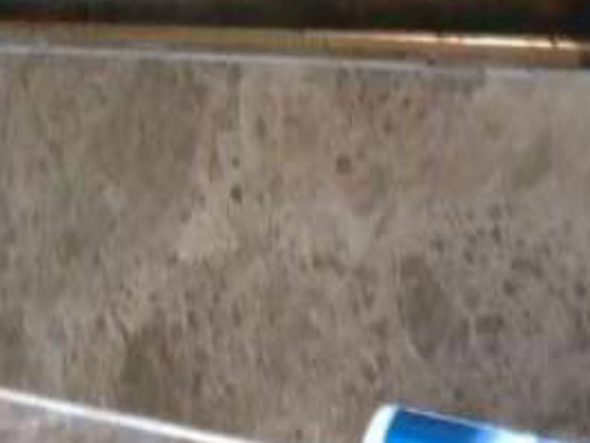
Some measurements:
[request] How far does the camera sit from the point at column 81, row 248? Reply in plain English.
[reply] About 334 mm from the camera.
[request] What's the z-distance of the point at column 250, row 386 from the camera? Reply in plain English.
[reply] Approximately 307 mm.
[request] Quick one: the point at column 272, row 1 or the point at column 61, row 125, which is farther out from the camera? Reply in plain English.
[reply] That would be the point at column 61, row 125.
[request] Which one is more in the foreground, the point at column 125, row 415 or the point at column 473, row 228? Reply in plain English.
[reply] Closer: the point at column 473, row 228
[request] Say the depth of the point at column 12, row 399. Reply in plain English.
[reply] About 368 mm from the camera.
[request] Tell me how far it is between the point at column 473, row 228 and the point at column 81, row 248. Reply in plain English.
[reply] Straight line: 173 mm.
